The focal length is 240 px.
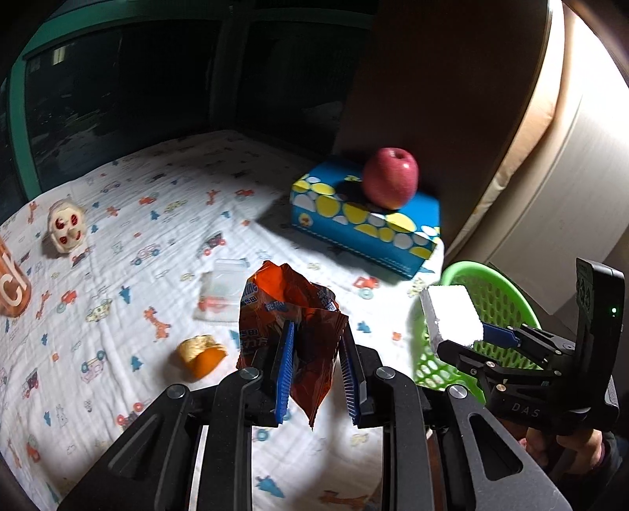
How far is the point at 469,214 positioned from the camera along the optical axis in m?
0.390

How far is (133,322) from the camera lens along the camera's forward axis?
0.753ft

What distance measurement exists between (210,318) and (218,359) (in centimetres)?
5.9

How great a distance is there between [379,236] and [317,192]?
10.6cm

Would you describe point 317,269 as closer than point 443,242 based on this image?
Yes

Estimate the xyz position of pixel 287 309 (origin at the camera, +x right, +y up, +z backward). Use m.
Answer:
(-0.014, -0.022, -0.127)

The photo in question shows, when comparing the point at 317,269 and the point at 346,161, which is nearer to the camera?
the point at 317,269

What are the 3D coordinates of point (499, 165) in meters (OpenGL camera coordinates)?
(0.330, 0.181, -0.309)

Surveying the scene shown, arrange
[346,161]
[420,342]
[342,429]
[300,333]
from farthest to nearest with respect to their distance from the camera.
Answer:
1. [346,161]
2. [420,342]
3. [342,429]
4. [300,333]

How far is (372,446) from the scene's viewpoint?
0.191 m

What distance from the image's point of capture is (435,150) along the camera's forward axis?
35.4 cm

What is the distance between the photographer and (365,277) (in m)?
0.347

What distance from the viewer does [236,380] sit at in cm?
7.1

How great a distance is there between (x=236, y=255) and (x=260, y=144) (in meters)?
0.458

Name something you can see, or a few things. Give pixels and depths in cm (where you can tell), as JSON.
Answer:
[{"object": "orange snack wrapper", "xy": [291, 311], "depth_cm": 12.6}, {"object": "small skull-like toy", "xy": [65, 230]}, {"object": "orange peel", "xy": [201, 354], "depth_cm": 20.9}, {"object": "clear plastic box", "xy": [220, 291]}, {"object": "basket", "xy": [507, 283], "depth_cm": 34.3}]

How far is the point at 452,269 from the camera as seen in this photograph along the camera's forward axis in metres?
0.320

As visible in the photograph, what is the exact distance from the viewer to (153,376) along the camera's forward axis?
0.650ft

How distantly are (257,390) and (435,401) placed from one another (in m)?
0.061
